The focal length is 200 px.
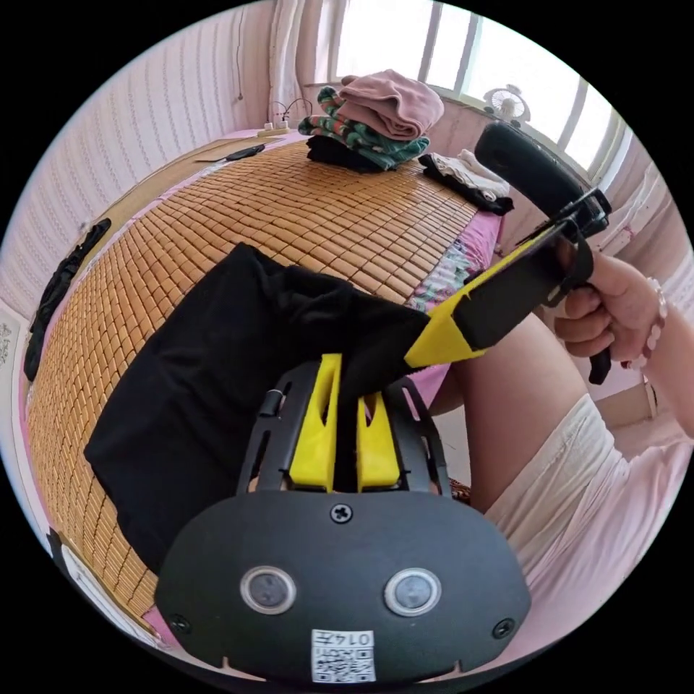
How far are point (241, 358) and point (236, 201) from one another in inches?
14.94

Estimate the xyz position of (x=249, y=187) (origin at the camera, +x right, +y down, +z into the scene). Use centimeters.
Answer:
(-24.0, -39.4, 34.6)

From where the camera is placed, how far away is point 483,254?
12.43 inches

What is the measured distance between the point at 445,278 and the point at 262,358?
263 mm

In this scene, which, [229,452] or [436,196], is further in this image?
[436,196]

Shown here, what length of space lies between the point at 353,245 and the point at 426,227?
0.157 metres

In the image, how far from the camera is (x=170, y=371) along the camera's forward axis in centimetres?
16.2

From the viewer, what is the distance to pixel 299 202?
0.314 m

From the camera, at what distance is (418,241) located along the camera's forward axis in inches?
11.38

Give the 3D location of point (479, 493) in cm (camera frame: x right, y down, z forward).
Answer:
(15.1, 16.2, 17.5)

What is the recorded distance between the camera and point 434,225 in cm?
31.7

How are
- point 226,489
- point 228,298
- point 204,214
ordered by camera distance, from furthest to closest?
1. point 204,214
2. point 228,298
3. point 226,489

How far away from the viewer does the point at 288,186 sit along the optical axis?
1.126 feet

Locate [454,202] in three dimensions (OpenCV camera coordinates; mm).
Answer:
(250, -365, 370)

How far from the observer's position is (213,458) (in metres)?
0.144

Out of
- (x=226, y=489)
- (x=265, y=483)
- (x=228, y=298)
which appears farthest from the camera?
(x=228, y=298)

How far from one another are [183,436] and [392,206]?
0.469 m

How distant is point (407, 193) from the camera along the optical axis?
36.1cm

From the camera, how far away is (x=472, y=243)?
1.025 feet

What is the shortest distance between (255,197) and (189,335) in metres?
0.335

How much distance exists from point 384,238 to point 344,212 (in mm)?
96

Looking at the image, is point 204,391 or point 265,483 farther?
point 204,391
